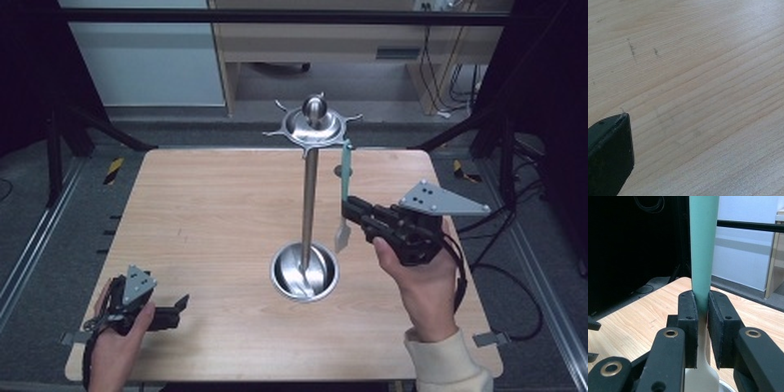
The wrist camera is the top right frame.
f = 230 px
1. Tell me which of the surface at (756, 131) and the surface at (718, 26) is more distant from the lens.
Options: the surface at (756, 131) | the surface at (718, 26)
the surface at (718, 26)
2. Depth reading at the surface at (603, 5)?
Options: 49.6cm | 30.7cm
30.7cm
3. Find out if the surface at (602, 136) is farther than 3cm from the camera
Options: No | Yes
Yes
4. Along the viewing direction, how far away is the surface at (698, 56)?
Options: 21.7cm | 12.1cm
21.7cm
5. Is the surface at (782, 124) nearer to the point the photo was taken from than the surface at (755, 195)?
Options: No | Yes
No
